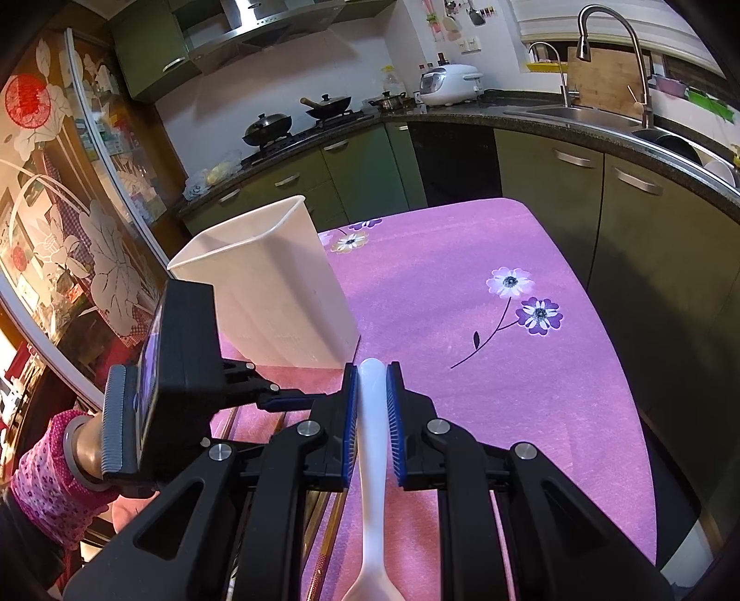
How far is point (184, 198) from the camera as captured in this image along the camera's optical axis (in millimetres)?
1424

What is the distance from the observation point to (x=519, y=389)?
0.200 metres

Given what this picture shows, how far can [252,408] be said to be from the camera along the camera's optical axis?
0.270 m

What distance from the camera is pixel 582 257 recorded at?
635 mm

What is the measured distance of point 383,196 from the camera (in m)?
1.667

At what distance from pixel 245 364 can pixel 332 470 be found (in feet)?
0.575

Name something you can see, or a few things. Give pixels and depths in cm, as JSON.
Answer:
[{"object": "white spoon", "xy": [372, 443], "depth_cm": 10.6}]

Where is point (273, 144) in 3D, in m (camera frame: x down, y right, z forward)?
(-0.994, -0.585, 1.492)

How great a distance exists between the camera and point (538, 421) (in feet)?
0.573

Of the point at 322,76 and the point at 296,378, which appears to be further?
the point at 322,76

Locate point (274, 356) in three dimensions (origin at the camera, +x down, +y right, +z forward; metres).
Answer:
(0.054, -0.098, 0.285)

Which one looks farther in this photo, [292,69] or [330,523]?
[292,69]

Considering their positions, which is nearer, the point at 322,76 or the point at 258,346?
the point at 258,346

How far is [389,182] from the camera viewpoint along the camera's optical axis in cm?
162.1

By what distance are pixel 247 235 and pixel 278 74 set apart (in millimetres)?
1989

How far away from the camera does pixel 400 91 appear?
1667mm

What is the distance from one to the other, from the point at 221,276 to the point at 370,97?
2144 millimetres

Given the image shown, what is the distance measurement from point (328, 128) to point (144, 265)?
1257 millimetres
